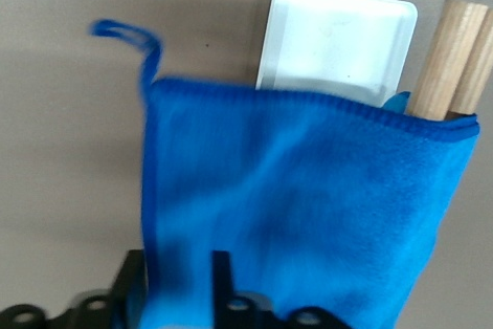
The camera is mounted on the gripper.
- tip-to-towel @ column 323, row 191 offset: 6.8 centimeters right; 3.4 centimeters up; 3.4 centimeters forward
